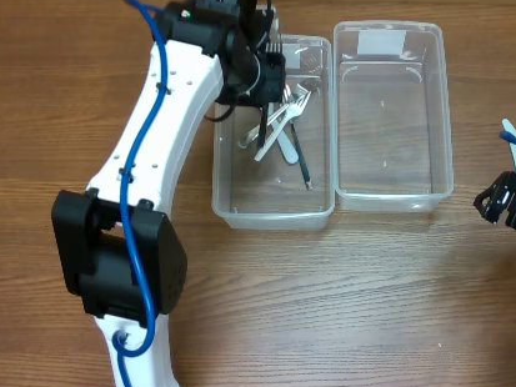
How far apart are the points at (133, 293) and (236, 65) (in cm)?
26.4
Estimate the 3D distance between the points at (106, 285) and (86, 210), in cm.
7.9
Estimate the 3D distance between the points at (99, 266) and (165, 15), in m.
0.25
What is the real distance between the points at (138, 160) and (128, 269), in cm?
9.8
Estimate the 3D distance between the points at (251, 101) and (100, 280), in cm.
34.0
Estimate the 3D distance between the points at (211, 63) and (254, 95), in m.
0.19
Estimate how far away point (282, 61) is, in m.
0.73
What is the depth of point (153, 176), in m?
0.49
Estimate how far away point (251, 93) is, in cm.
73.3
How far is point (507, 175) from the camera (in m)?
0.70
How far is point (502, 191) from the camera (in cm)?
70.1
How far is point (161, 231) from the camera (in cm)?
46.8
